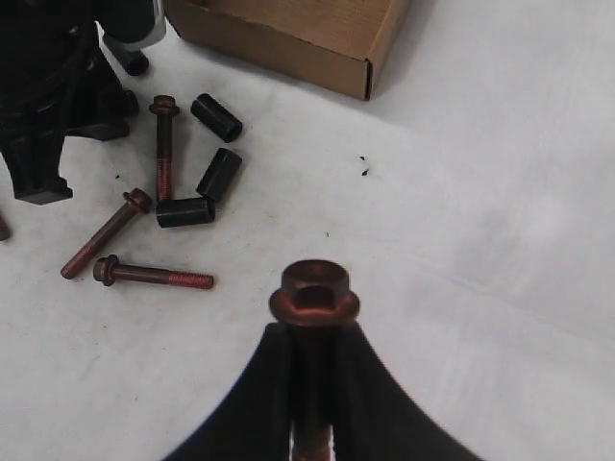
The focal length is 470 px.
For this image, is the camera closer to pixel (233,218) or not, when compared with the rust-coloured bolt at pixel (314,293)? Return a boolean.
False
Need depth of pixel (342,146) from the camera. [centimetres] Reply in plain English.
31.6 centimetres, roughly.
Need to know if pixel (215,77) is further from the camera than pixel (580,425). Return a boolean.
True
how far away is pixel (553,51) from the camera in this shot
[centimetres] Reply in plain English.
Around 32.1 centimetres.
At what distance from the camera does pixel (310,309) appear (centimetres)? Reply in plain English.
That's 9.6 centimetres.
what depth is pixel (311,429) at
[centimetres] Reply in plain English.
Looks like 10.4 centimetres.
